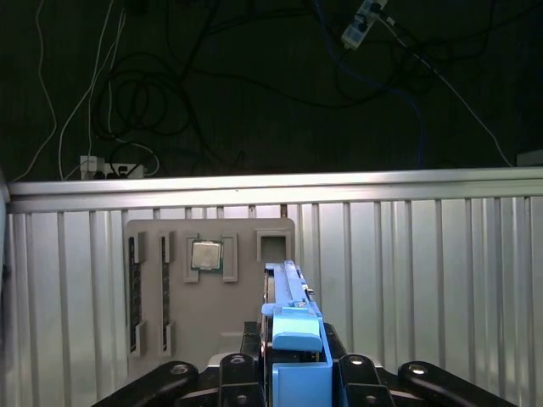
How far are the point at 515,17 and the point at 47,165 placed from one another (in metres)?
1.86

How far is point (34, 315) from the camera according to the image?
41.3cm

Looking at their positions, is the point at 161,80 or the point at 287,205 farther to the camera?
the point at 161,80

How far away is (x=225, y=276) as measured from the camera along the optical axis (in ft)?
1.32

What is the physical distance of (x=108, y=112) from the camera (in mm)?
1240

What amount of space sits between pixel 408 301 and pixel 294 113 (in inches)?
37.76

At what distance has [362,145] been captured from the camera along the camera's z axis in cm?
126.8

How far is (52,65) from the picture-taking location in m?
1.24

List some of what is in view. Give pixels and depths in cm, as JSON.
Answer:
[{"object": "table", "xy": [424, 280], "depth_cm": 42.8}, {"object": "disk", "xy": [288, 292], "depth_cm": 17.0}, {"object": "processor chip", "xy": [205, 254], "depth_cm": 40.0}, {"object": "grey fixture plate", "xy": [153, 340], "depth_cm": 40.6}]

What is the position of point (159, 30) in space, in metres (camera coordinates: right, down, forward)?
(-0.415, -0.659, 1.237)

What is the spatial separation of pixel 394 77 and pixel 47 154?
1.34 meters

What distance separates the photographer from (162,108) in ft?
4.08

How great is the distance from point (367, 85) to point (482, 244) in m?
0.98

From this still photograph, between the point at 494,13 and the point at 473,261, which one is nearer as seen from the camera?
the point at 473,261

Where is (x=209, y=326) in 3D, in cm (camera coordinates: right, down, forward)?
(-7.7, 14.6, 41.2)

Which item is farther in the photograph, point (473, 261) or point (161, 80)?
point (161, 80)

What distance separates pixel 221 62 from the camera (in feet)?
4.08

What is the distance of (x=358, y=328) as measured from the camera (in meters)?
0.42
